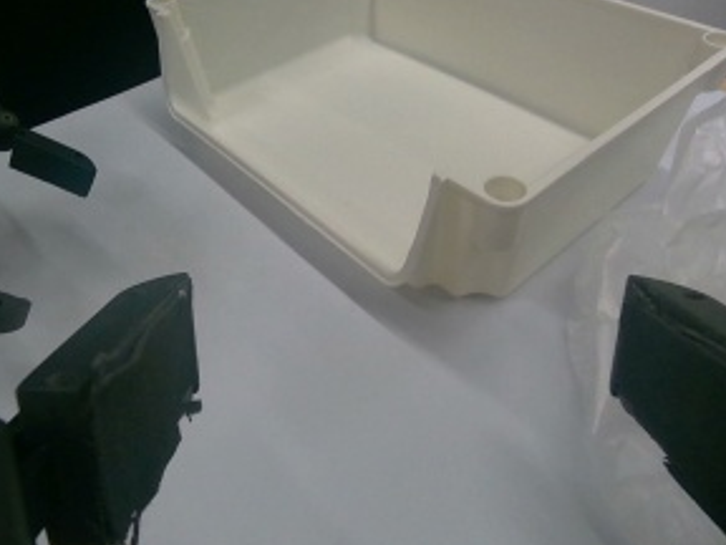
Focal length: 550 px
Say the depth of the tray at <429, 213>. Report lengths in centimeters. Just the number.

22.3

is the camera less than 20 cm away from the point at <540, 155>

No.

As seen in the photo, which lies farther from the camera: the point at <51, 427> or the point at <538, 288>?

point at <538, 288>

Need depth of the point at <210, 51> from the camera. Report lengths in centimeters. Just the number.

38.9

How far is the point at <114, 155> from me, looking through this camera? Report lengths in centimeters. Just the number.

37.1

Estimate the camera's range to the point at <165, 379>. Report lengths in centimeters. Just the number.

8.0

